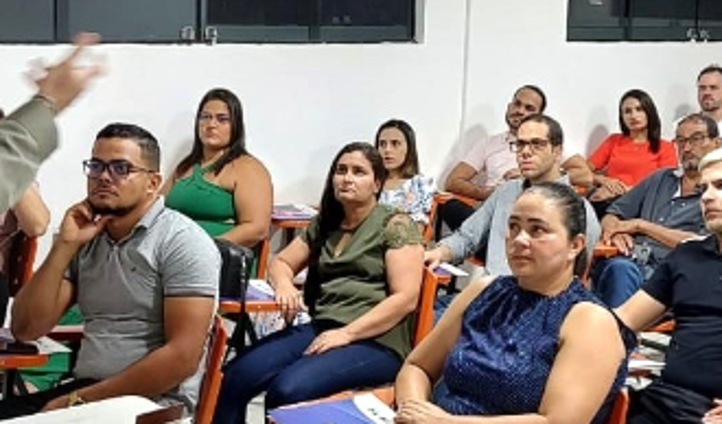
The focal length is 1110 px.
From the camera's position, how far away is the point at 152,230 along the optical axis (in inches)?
111

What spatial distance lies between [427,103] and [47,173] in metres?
2.03

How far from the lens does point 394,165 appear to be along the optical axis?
5202mm

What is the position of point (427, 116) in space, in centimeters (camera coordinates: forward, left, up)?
(569, -35, 49)

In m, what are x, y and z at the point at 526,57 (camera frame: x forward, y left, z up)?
(6.03, -0.91, 0.85)

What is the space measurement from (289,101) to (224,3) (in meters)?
0.54

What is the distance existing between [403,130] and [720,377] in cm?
268

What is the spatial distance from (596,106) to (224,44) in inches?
98.3

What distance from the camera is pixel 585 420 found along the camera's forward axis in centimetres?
218

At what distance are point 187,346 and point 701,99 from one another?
460 centimetres

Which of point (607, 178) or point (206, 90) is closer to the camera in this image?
point (206, 90)

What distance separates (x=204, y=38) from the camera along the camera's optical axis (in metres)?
4.99

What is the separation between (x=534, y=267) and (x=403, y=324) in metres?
1.15

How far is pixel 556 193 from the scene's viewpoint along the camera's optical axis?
2453mm

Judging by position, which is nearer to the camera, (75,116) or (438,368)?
(438,368)

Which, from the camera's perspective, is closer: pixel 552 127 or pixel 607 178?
pixel 552 127

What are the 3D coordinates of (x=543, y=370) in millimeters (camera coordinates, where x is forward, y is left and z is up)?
(2299, -383, -330)

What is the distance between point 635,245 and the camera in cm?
456

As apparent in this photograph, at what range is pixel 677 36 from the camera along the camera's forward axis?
22.8ft

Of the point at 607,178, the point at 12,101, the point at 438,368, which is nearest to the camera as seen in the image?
the point at 438,368

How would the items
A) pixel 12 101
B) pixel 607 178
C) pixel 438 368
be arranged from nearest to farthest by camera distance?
pixel 438 368 → pixel 12 101 → pixel 607 178

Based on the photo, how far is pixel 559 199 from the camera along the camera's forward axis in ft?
7.94

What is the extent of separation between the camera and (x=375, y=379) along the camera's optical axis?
337cm
